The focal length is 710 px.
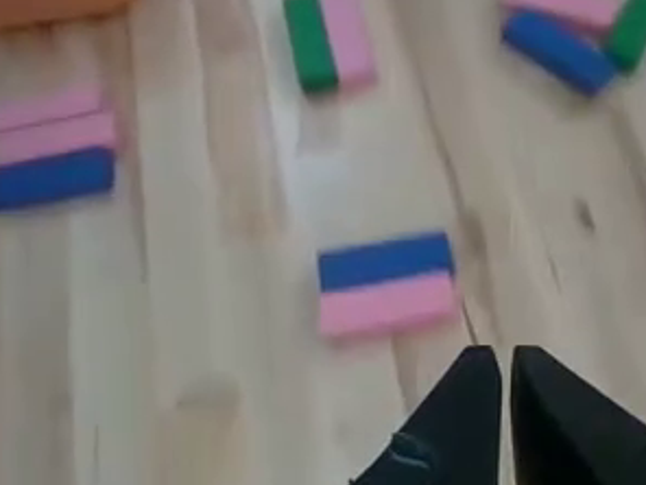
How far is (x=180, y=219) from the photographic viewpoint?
45.3 cm

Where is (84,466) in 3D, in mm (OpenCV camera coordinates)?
(-124, 119, 399)

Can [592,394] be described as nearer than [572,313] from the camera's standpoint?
Yes

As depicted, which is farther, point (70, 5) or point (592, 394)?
point (70, 5)

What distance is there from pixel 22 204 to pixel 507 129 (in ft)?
0.990

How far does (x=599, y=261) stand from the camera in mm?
388

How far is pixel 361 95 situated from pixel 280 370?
7.31 inches

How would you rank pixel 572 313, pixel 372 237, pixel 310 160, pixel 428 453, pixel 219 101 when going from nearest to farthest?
pixel 428 453 < pixel 572 313 < pixel 372 237 < pixel 310 160 < pixel 219 101

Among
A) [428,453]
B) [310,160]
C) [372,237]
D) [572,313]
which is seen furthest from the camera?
[310,160]

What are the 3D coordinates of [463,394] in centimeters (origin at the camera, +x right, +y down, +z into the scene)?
(1.7, 1.8, 8.4)

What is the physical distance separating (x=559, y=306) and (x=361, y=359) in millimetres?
114

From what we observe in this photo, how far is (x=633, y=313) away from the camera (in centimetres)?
37.1

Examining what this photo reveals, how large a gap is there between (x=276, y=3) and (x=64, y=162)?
17.8cm

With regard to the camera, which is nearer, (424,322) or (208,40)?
(424,322)

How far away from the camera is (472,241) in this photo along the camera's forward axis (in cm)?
40.9

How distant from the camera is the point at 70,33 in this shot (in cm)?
53.5

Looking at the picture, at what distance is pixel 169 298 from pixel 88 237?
0.226 ft

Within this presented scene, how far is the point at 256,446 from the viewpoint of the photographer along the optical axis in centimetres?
38.4

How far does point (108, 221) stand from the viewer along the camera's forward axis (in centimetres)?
46.2

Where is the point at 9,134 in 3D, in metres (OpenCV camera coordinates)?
(-0.193, -0.068, 0.489)

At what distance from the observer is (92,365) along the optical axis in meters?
0.423

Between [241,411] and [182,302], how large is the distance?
76mm

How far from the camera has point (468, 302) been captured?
39.4 centimetres
